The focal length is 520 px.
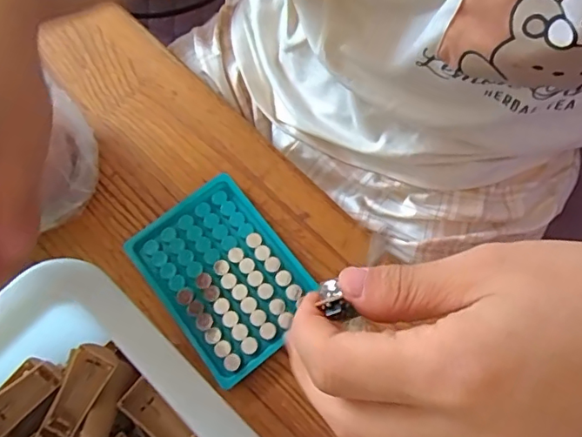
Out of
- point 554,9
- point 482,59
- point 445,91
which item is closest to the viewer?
point 554,9

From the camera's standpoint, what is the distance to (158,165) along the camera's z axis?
16.38 inches

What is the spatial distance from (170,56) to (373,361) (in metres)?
0.38

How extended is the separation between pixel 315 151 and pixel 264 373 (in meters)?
0.18

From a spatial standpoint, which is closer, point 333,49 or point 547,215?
point 333,49

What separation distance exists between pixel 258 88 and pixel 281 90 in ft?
0.09

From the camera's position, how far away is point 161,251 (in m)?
0.39

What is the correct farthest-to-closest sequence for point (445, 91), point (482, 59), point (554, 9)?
point (445, 91) → point (482, 59) → point (554, 9)

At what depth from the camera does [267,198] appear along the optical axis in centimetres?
40.1

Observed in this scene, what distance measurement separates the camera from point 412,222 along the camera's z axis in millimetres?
406

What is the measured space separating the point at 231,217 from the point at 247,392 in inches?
5.01

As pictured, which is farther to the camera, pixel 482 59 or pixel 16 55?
pixel 482 59

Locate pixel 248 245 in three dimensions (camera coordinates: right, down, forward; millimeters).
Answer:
(-31, 20, 381)

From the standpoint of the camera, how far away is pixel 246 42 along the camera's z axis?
0.45 metres

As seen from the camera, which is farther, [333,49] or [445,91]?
[333,49]

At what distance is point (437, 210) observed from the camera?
1.314ft

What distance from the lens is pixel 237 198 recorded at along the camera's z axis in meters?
0.40

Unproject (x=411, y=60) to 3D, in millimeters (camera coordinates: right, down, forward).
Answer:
(68, -88, 286)

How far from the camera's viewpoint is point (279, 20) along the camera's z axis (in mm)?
432

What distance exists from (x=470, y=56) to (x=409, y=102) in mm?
85

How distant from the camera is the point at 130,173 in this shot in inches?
16.32

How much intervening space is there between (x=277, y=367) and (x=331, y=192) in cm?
14.7

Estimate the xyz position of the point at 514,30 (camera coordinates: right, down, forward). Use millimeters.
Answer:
(96, -80, 218)
